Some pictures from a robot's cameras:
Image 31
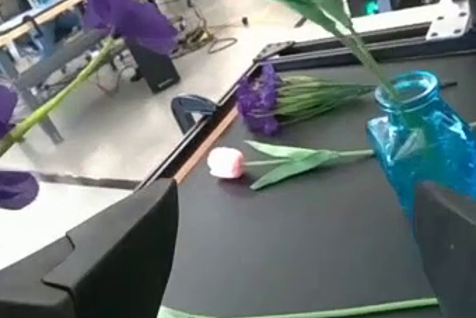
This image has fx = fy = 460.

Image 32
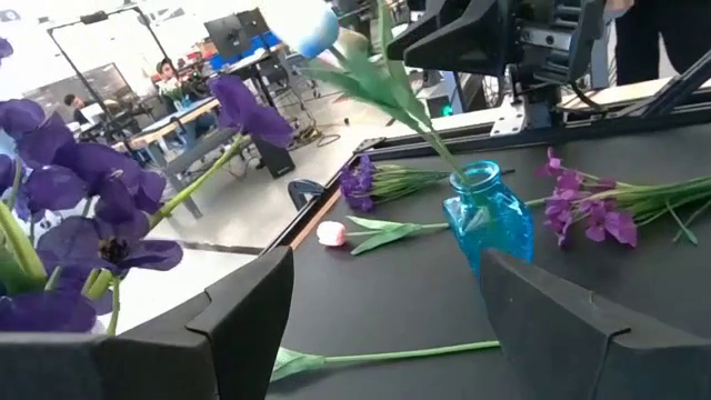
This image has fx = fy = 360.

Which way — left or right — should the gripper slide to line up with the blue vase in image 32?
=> right
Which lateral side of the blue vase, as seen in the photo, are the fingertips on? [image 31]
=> left
